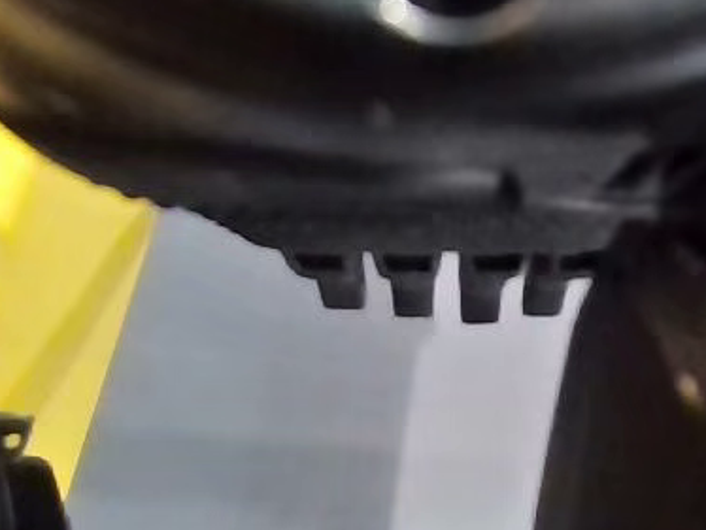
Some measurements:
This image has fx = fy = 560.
In the actual world, pixel (116, 172) is how far from pixel (165, 38)?
[A] 3.2 centimeters
[B] 13.2 centimeters
[C] 6.5 centimeters
[D] 1.5 centimeters
D
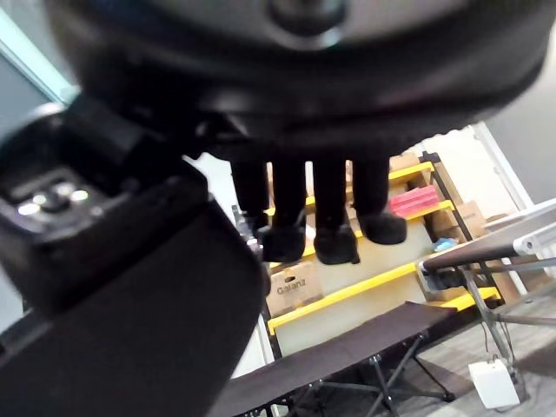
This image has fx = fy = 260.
In the actual world, pixel (485, 401) is how far from pixel (387, 68)?
[A] 81.2 centimeters
[B] 171.5 centimeters
B
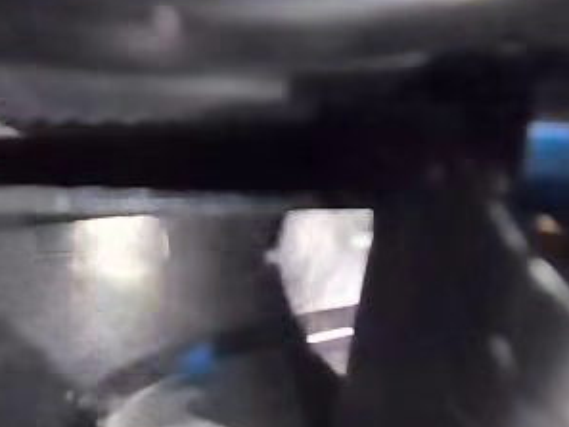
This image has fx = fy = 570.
In the actual world, pixel (115, 125) is how far from pixel (121, 119)? I need it in cm.
0.1 centimeters
